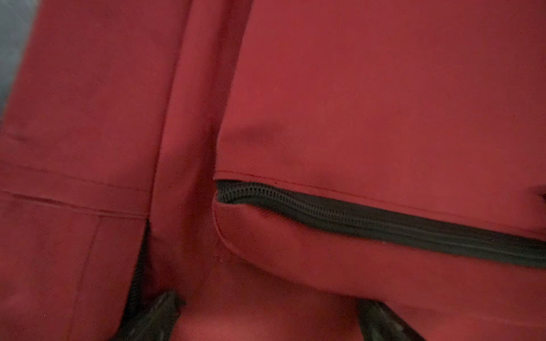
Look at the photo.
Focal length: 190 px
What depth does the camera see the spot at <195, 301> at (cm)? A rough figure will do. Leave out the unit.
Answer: 9
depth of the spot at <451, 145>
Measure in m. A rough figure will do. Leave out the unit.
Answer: 0.09
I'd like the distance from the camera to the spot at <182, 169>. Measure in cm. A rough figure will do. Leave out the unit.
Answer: 9
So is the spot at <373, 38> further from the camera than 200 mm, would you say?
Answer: nope
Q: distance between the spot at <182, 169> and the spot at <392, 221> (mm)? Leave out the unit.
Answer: 98
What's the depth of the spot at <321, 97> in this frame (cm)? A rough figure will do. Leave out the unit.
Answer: 9
